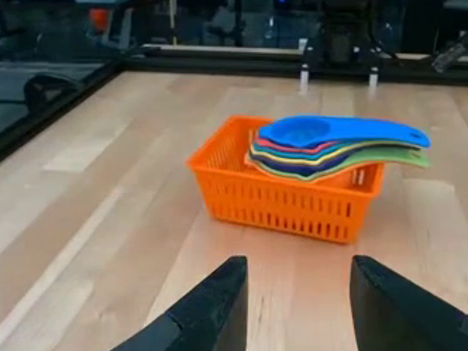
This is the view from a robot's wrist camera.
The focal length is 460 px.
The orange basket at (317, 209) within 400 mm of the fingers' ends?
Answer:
Yes.
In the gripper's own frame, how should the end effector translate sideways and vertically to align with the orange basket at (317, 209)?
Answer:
Right: 37 mm and down: 75 mm.
